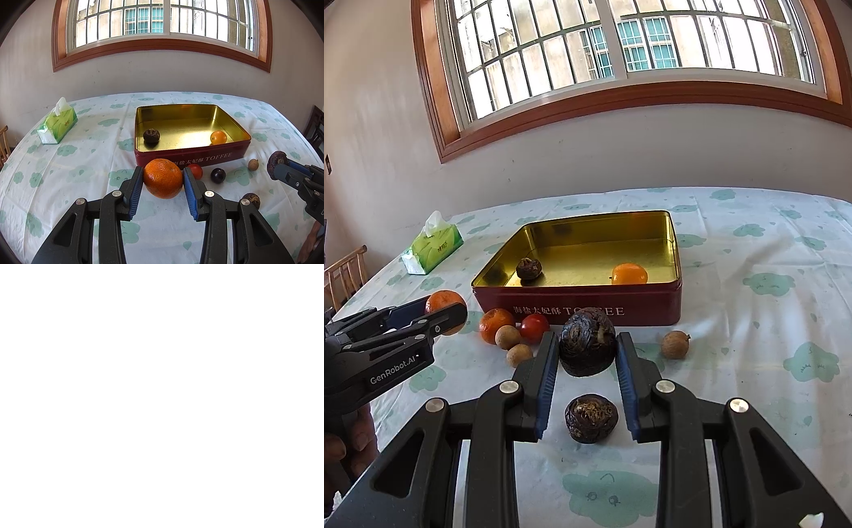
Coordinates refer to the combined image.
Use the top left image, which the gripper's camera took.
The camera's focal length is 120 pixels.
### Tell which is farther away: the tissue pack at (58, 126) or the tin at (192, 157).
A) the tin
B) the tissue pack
B

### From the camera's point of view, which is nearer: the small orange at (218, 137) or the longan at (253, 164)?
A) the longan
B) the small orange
A

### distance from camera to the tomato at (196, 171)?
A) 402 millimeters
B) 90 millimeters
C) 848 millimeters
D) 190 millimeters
D

